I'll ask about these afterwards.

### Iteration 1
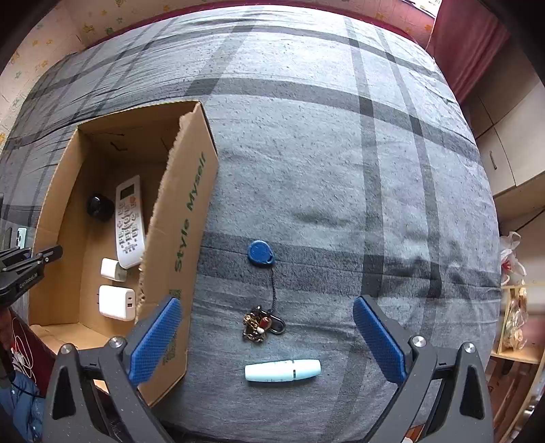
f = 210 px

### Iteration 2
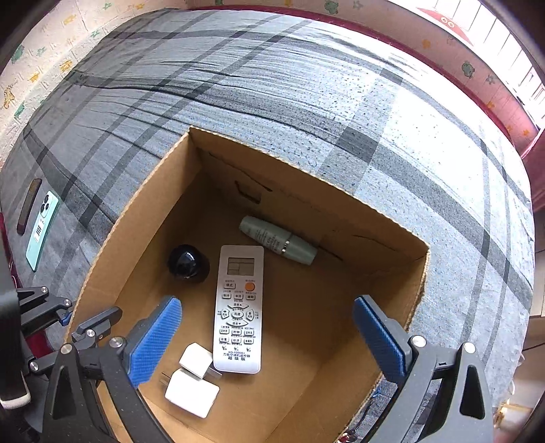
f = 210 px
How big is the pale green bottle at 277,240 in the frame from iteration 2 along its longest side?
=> I'd put the pale green bottle at 277,240 in the frame from iteration 2 at 8.8 cm.
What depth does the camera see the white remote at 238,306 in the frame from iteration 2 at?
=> Approximately 19.8 cm.
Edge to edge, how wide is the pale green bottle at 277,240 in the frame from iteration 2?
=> Looks like 2.6 cm.
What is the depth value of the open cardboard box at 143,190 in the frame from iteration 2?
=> It's 13.9 cm away.
